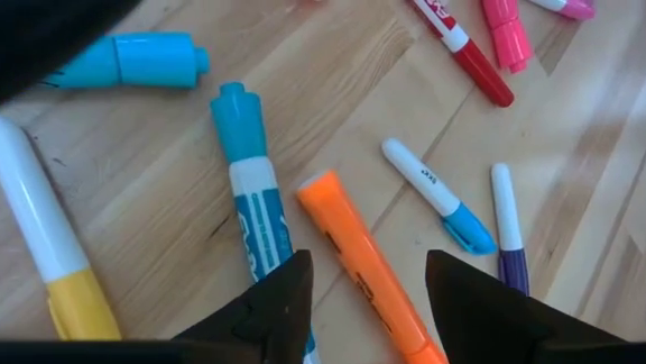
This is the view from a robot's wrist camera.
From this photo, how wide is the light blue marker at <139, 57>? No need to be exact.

16 mm.

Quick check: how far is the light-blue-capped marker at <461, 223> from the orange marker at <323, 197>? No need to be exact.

83 mm.

